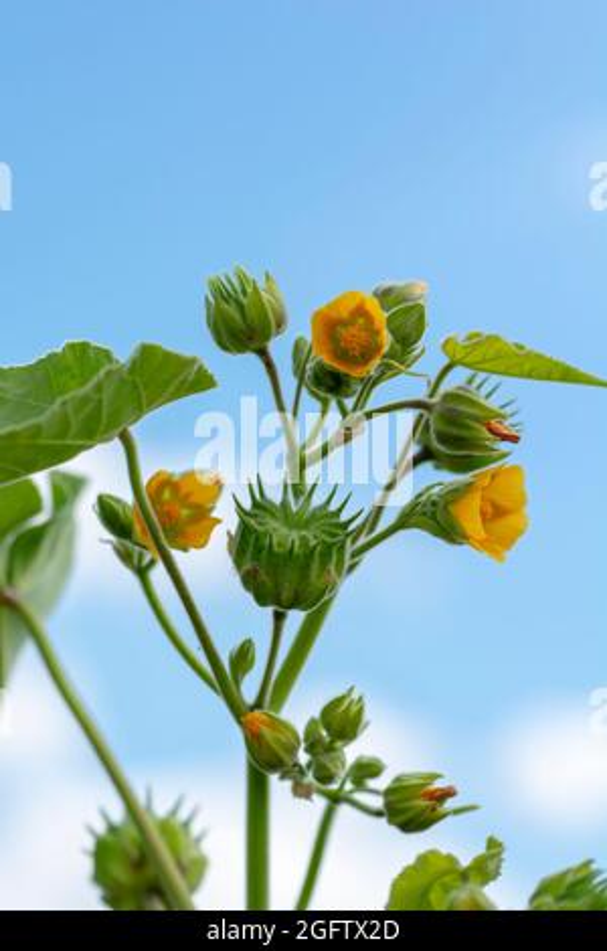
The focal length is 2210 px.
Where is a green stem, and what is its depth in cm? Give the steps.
Pixel: (181, 581)
Opposite edges: (120, 436), (239, 721)
Apparent size = √((239 - 120)² + (721 - 436)²) = 309 px
True size ≈ 5.0 cm
Depth = focal length · true size / apparent size = 2210 · 5.0 / 309 = 35.8 cm
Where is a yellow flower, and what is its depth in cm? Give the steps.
Pixel: (492, 510)
Opposite edges: (484, 551), (502, 466)
Apparent size = √((502 - 484)² + (551 - 466)²) = 87 px
True size ≈ 1.6 cm
Depth = focal length · true size / apparent size = 2210 · 1.6 / 87 = 40.6 cm
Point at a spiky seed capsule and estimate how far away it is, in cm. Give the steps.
Pixel: (292, 549)
Opposite edges: (229, 549), (349, 551)
Apparent size = √((349 - 229)² + (551 - 549)²) = 120 px
True size ≈ 1.9 cm
Depth = focal length · true size / apparent size = 2210 · 1.9 / 120 = 35.0 cm
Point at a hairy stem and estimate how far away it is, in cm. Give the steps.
Pixel: (284, 417)
Opposite edges: (266, 349), (298, 490)
Apparent size = √((298 - 266)² + (490 - 349)²) = 145 px
True size ≈ 2.5 cm
Depth = focal length · true size / apparent size = 2210 · 2.5 / 145 = 38.1 cm
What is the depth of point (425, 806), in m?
0.373
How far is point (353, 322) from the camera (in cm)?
39.5
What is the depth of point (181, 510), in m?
0.401
